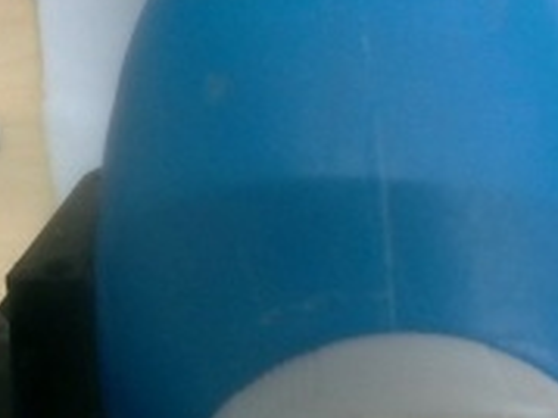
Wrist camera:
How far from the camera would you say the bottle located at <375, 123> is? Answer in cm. 6.8 cm from the camera.
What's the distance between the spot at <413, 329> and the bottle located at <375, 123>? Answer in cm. Best guess: 2.1 cm.
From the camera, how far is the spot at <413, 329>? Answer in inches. Somewhere near 2.5 in.
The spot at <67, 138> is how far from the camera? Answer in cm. Roughly 44.5 cm from the viewpoint.
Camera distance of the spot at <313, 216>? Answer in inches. I'd say 2.6 in.
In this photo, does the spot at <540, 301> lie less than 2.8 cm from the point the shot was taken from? no
